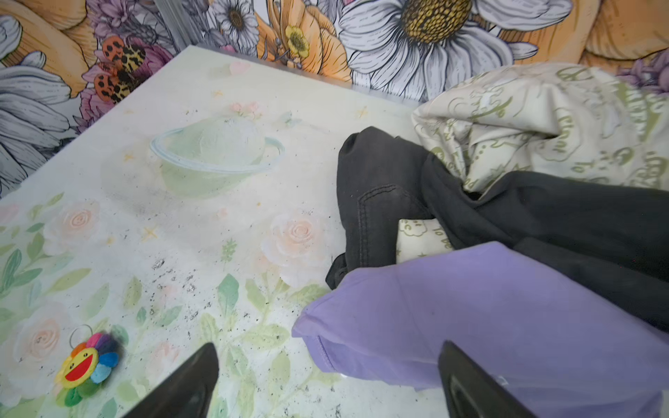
distance from fingertips to the cloth near (470, 318): 13.8 cm
